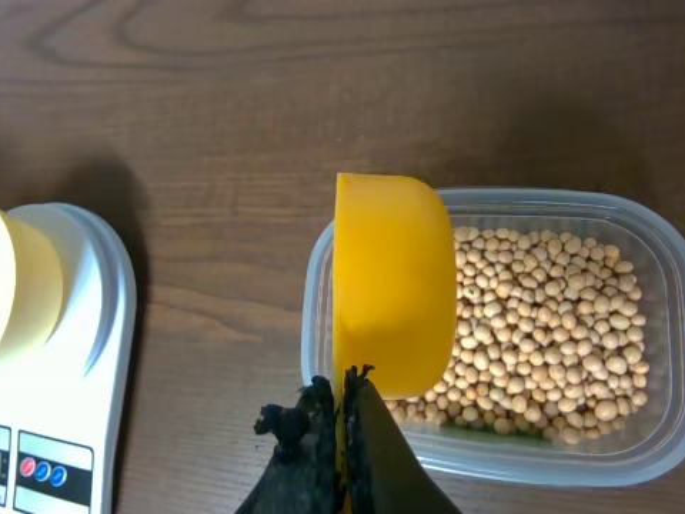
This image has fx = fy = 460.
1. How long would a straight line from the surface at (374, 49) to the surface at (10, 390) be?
approx 344 mm
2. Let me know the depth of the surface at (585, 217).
About 202 mm from the camera.
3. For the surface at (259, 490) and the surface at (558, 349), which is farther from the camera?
The surface at (558, 349) sits farther back.
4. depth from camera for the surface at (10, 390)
314 mm from the camera.
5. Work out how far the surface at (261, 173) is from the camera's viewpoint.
Close to 316 mm.
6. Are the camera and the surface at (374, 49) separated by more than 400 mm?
no
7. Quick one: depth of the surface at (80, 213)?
Looks like 323 mm.
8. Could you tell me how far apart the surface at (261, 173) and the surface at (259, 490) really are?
273 mm or so.
